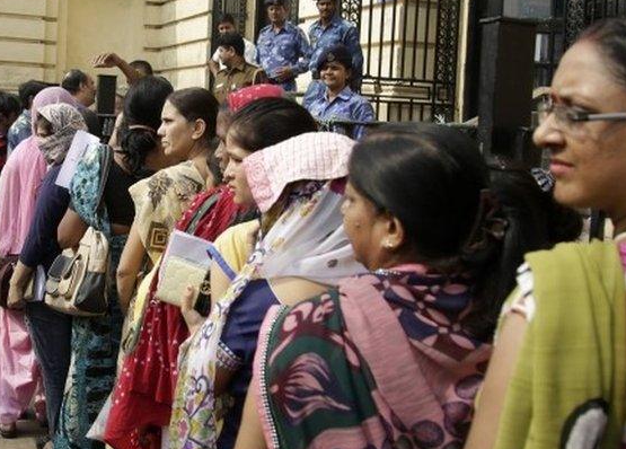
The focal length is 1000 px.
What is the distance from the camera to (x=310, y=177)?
2.29m

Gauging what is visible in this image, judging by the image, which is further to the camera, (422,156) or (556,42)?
(556,42)

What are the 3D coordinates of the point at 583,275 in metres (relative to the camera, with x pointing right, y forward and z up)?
(0.35, 1.35, -0.07)

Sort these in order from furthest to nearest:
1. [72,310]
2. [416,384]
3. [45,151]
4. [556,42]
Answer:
[556,42] → [45,151] → [72,310] → [416,384]

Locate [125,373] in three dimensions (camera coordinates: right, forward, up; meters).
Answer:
(-0.56, 2.96, -0.45)

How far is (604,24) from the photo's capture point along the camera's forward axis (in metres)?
1.58

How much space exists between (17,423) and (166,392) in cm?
290

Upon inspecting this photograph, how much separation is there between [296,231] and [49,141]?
3.06 meters

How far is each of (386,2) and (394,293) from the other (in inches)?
335

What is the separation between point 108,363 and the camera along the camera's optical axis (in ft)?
13.5

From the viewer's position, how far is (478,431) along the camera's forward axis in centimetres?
146

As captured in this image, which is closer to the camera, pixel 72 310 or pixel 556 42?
pixel 72 310

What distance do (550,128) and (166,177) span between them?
6.98 feet

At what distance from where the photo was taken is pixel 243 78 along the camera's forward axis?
994 cm

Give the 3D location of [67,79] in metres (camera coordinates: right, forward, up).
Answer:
(-1.81, 7.22, 1.07)

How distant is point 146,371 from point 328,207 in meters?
0.98

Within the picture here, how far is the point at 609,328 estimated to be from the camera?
1.33 metres

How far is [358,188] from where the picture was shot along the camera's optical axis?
1975 mm

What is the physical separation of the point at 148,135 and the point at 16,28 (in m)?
14.9

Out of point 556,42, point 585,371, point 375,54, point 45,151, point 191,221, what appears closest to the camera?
point 585,371

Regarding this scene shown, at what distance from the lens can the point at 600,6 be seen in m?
7.95

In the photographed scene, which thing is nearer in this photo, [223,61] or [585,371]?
[585,371]

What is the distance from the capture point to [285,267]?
7.30 feet
